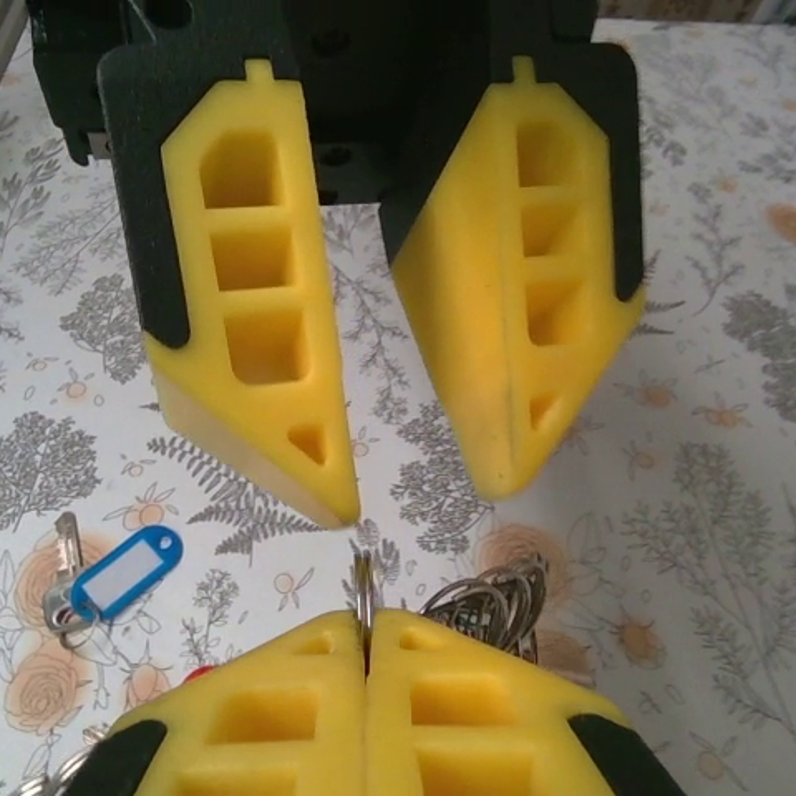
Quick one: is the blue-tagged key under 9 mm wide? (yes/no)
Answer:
no
